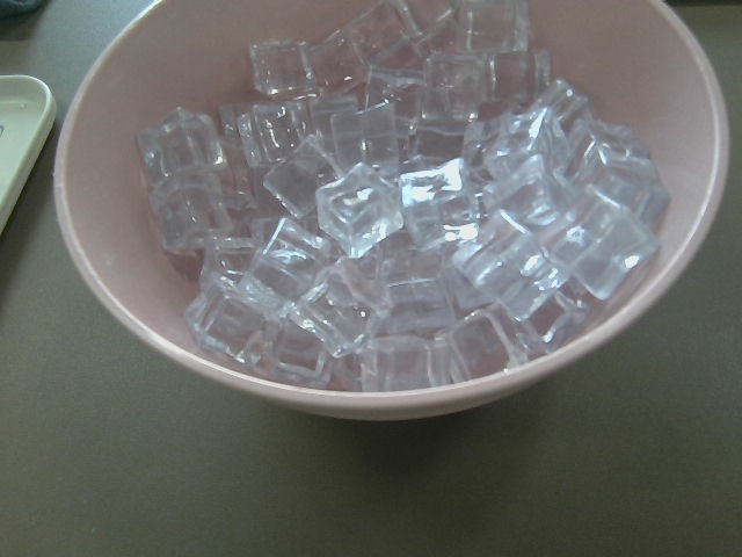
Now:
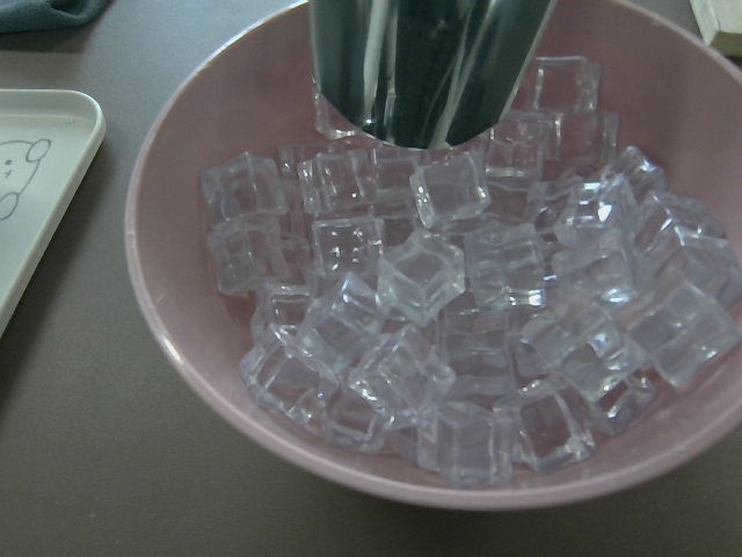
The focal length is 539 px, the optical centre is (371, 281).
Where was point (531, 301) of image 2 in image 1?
[466, 235]
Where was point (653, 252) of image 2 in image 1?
[581, 178]
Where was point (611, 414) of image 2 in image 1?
[548, 338]
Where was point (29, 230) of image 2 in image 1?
out of view
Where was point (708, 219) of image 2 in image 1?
[636, 143]
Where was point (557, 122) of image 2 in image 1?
[491, 63]
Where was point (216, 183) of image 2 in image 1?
[153, 142]
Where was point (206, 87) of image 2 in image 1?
[136, 47]
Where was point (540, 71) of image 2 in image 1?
[470, 14]
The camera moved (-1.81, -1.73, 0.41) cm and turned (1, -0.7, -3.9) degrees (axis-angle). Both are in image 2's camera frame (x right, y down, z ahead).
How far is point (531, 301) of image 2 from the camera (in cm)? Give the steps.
Same point in image 1: (466, 235)
Lens distortion: small
With the camera's turn undone = (466, 235) rotated by (-1, 0.7, 3.9) degrees = (475, 251)
Parallax in x = 475 - 531 = -56 px
Pixels from centre = 475 - 371 = 104 px
Depth = (focal length · move right - pixels from centre · move ahead) / parallax = (539 · (-1.81) - 104 · 0.41) / (-56) = (-975.59 - 42.64) / (-56) = -1018.23 / (-56) = 18.2 cm
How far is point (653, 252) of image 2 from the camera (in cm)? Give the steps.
Same point in image 1: (581, 178)
Lens distortion: small
With the camera's turn undone = (581, 178) rotated by (-1, 0.7, 3.9) degrees = (594, 202)
Parallax in x = 594 - 653 = -59 px
Pixels from centre = 594 - 371 = 223 px
Depth = (focal length · move right - pixels from centre · move ahead) / parallax = (539 · (-1.81) - 223 · 0.41) / (-59) = (-975.59 - 91.43) / (-59) = -1067.02 / (-59) = 18.1 cm
